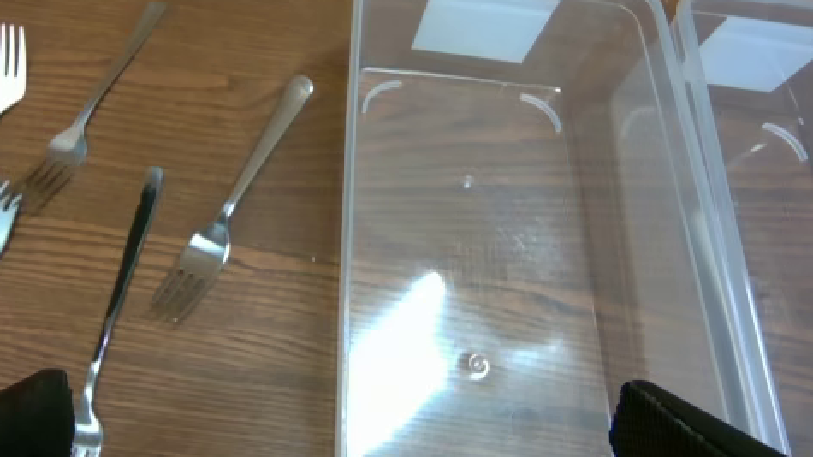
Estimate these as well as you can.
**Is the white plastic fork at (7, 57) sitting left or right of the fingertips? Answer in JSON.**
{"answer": "left"}

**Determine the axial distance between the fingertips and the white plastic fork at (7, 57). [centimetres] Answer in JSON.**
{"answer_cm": 30.7}

